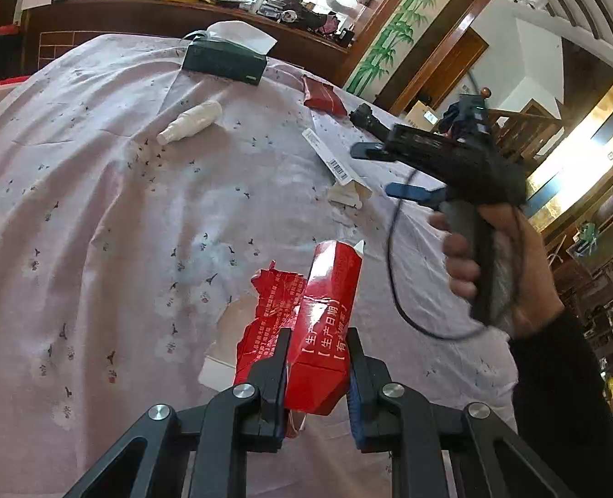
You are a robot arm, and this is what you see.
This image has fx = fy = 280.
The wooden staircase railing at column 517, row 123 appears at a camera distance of 97 inches.
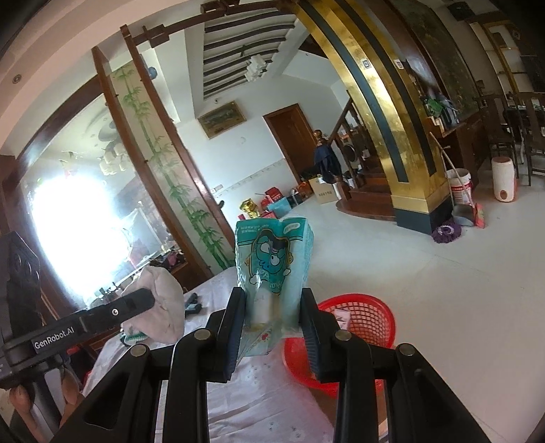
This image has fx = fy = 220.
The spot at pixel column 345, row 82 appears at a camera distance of 60 inches.
